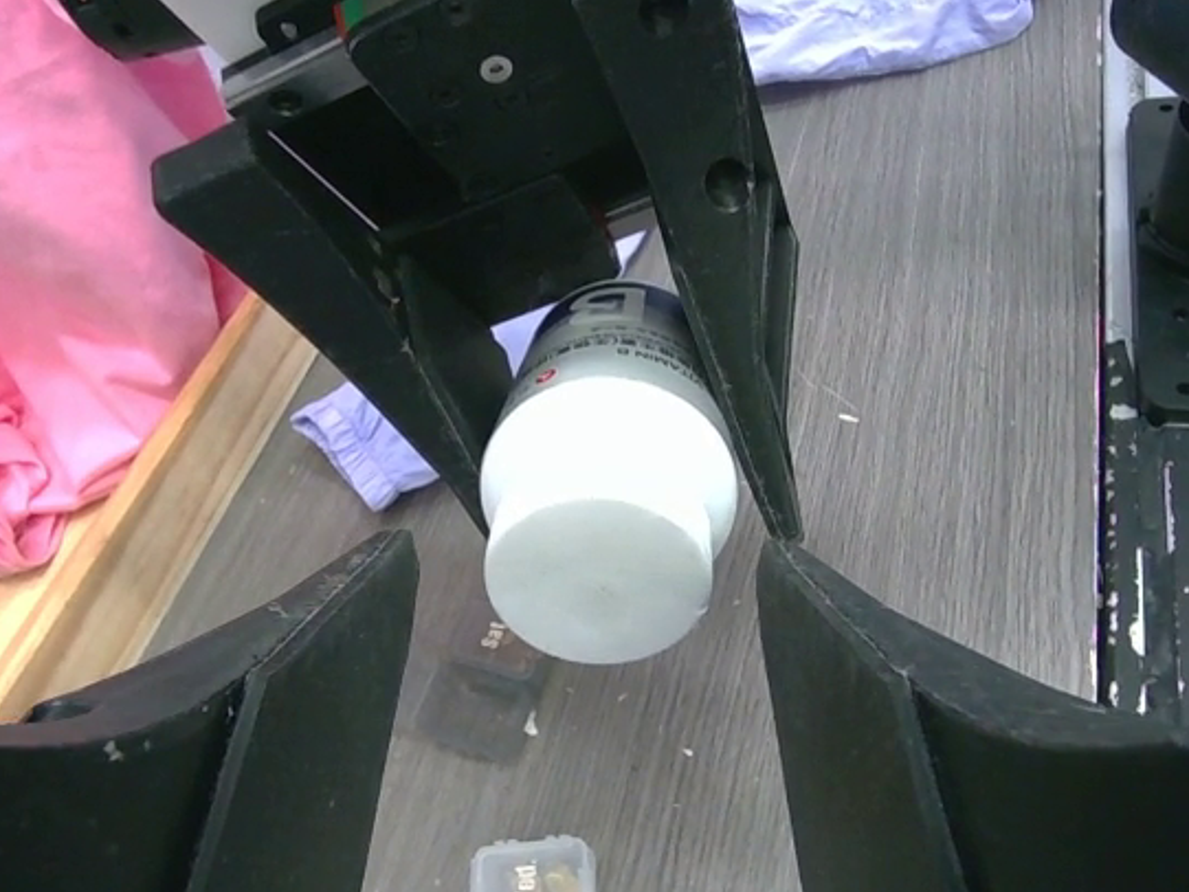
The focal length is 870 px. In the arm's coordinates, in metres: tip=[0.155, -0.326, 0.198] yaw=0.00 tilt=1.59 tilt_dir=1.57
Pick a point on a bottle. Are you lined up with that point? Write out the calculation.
Bottle: pixel (607, 480)
Spot straight below the gripper: (583, 554)
Gap right in the picture ~ 0.009 m
Gap up in the picture ~ 0.002 m
Picture right, in the arm's axes = (cos(yaw), sin(yaw)) = (cos(0.00), sin(0.00)) = (1.000, 0.000)
Picture up, in the arm's axes = (-sin(yaw), cos(yaw)) = (0.000, 1.000)
Move = gap right * picture right + gap up * picture up = 0.009 * (1.000, 0.000) + 0.002 * (0.000, 1.000) = (0.009, 0.002) m
New position = tip + move = (0.155, -0.326) + (0.009, 0.002) = (0.164, -0.324) m
Distance to move = sqrt(0.009**2 + 0.002**2) = 0.009 m
Lined up (within 0.02 m)? 0.009 < 0.02, so yes
